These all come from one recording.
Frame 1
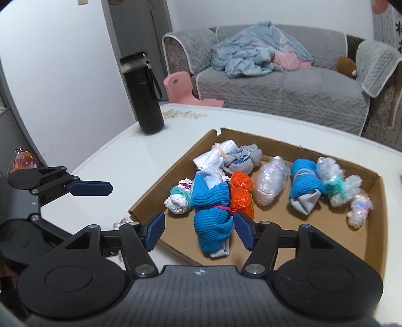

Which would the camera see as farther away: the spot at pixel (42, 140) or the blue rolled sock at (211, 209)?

spot at pixel (42, 140)

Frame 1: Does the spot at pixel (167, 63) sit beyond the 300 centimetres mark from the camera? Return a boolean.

false

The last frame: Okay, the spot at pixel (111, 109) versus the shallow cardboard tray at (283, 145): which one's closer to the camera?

shallow cardboard tray at (283, 145)

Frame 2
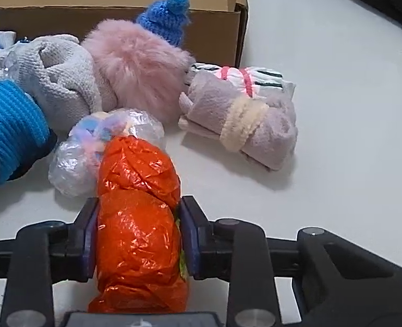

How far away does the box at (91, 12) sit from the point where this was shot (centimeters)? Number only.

23.8

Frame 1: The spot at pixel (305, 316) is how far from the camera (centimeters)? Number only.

3.2

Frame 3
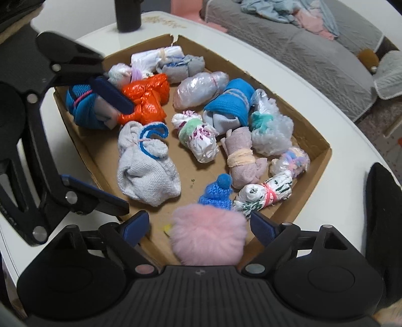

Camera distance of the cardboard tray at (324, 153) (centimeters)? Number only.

18.7

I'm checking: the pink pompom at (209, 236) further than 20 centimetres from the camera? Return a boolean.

false

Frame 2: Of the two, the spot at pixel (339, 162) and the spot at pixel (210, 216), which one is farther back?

spot at pixel (339, 162)

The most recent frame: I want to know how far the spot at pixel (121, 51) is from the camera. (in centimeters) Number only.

22.8

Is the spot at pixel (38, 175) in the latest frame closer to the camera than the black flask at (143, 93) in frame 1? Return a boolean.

true

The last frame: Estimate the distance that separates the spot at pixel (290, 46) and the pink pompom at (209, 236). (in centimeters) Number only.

105.6

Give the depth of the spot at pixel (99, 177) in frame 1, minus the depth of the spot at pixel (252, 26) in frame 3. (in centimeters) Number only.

-40.1

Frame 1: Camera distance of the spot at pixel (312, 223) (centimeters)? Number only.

21.5

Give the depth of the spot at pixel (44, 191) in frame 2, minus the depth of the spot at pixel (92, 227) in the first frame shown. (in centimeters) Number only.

9.6

